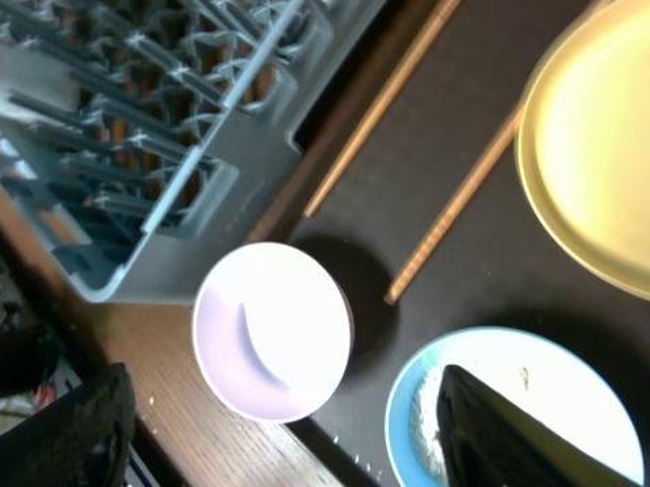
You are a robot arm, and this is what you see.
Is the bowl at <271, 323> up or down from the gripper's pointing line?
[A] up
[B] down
B
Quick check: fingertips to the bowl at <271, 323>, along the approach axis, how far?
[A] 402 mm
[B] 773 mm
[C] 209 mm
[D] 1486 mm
C
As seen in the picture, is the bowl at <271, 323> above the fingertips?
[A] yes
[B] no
A
